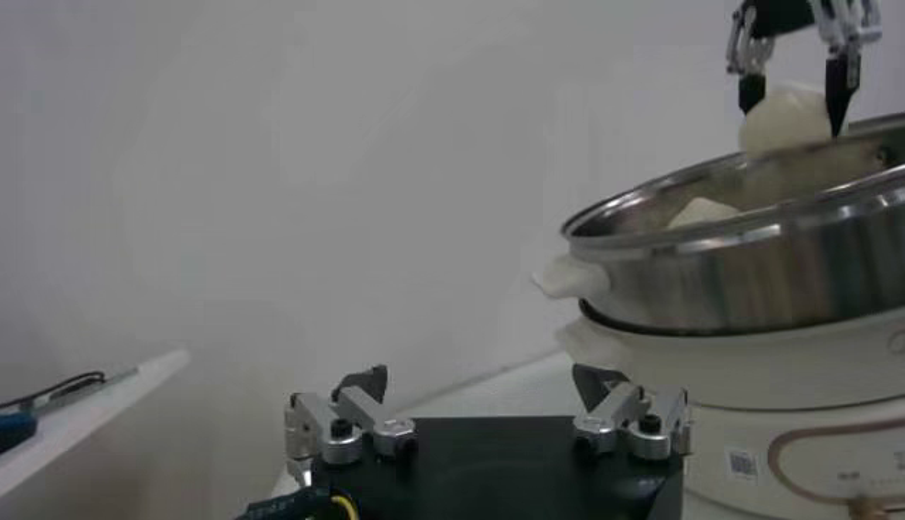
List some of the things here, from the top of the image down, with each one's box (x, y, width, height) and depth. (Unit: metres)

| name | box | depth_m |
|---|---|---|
| metal steamer pot | [536, 114, 369, 221] | 0.241 |
| white electric cooker | [535, 114, 370, 406] | 0.258 |

